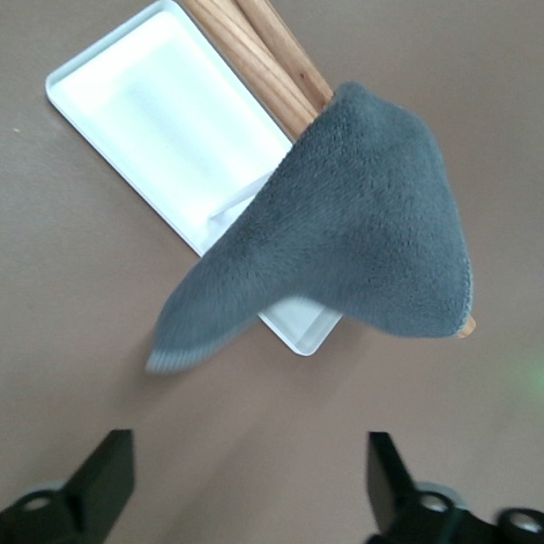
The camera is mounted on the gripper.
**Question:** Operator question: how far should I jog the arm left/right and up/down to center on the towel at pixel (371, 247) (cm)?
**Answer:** 5.0 to the right / 7.1 up

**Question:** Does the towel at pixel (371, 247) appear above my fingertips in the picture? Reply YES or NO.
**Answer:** YES

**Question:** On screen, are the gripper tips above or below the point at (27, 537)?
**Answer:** above

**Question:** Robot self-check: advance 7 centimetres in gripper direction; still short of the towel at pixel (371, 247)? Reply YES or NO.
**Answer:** NO

